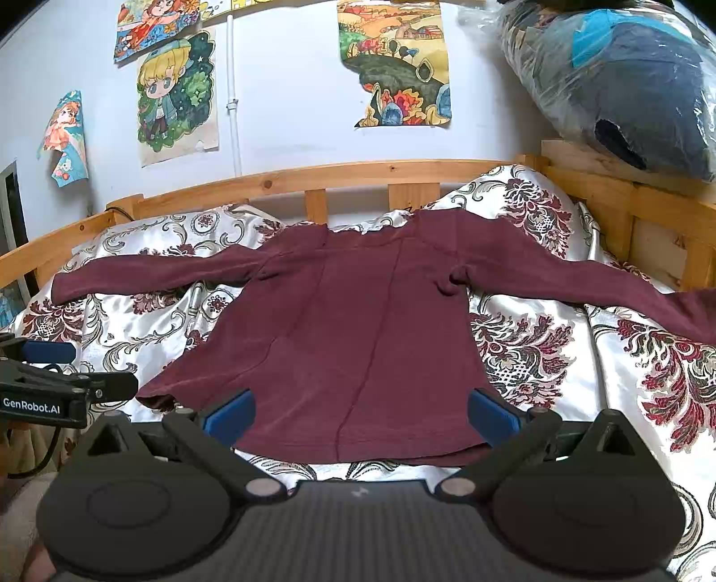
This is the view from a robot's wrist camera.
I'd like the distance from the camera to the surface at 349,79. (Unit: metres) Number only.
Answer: 0.657
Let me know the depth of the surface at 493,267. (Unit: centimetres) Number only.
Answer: 44.9
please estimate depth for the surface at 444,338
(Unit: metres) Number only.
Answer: 0.390
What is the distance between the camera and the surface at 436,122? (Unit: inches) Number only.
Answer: 27.5
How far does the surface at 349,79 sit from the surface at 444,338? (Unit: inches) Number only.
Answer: 25.9
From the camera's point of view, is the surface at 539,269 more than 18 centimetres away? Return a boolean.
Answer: true
